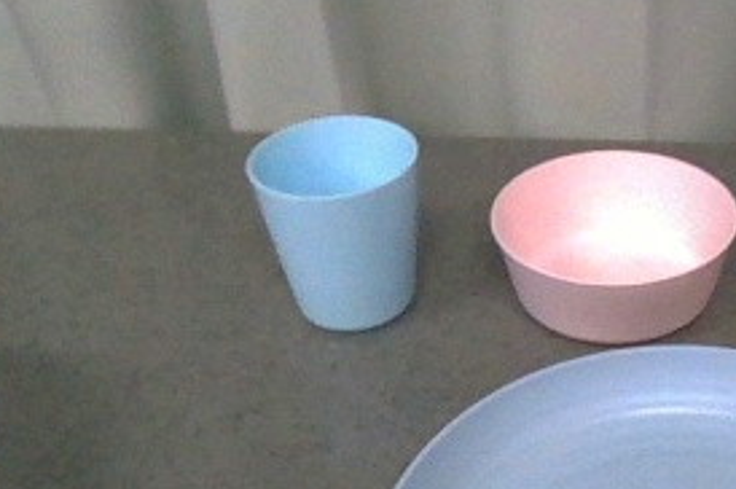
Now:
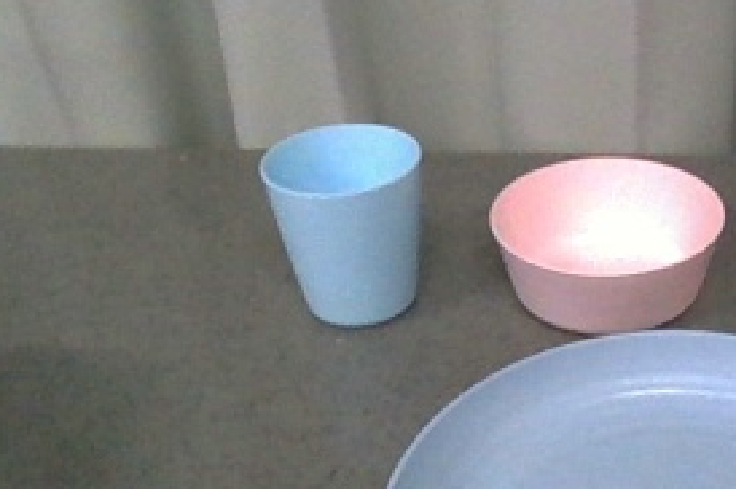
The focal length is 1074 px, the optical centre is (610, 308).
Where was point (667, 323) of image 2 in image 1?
[677, 332]
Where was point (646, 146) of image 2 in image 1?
[656, 131]
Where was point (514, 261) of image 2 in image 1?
[515, 265]
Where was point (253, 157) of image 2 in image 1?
[244, 144]
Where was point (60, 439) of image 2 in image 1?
[38, 453]
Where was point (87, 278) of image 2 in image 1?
[70, 273]
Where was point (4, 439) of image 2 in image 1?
out of view
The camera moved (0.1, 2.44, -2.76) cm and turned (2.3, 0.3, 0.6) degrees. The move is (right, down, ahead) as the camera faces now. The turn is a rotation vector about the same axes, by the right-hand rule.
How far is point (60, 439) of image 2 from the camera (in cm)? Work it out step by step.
In image 1: (38, 453)
Lens distortion: small
Corrected for the turn = (38, 453) rotated by (-2.3, -0.3, -0.6) degrees = (29, 504)
Parallax in y = 504 - 439 = 65 px
Pixels from centre = 504 - 308 = 196 px
Depth = (focal length * move down - pixels from centre * move ahead) / parallax = (1074 * 2.44 - 196 * (-2.76)) / 65 = (2620.56 - (-540.96)) / 65 = 3161.52 / 65 = 48.6 cm
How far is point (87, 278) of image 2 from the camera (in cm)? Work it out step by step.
In image 1: (70, 273)
Lens distortion: small
Corrected for the turn = (70, 273) rotated by (-2.3, -0.3, -0.6) degrees = (63, 322)
Parallax in y = 322 - 278 = 44 px
Pixels from centre = 322 - 308 = 14 px
Depth = (focal length * move down - pixels from centre * move ahead) / parallax = (1074 * 2.44 - 14 * (-2.76)) / 44 = (2620.56 - (-38.64)) / 44 = 2659.2 / 44 = 60.4 cm
